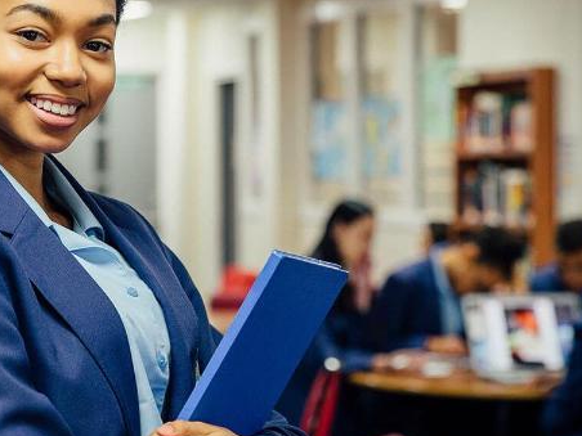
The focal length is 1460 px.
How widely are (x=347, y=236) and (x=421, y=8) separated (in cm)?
475

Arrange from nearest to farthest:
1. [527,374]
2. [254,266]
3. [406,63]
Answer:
[527,374] < [406,63] < [254,266]

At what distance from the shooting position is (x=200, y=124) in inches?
537

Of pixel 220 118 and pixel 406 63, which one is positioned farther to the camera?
pixel 220 118

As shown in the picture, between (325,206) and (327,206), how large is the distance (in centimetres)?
7

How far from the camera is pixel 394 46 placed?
35.5ft

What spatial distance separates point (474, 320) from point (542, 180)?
2.65 metres

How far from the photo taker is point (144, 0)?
12.4 metres

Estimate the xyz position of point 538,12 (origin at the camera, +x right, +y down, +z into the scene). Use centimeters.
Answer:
(145, -121, 865)

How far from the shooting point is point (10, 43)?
4.66 feet

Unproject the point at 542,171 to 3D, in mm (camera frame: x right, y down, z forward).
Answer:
(1413, -261, 8302)

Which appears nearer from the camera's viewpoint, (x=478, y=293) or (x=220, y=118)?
(x=478, y=293)

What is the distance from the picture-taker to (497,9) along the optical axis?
29.9 feet

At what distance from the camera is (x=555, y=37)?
8.46 meters

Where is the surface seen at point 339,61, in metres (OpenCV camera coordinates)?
(0.38, -1.24, 11.57)

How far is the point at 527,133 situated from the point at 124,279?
7181mm

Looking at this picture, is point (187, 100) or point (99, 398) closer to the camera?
point (99, 398)

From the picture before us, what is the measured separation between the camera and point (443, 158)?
10.2m

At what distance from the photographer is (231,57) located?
42.5 feet

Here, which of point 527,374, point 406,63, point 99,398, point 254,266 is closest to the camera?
point 99,398

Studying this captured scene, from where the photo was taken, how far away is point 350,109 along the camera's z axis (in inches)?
446

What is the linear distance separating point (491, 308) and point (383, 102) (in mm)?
5346

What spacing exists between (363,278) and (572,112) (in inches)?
95.9
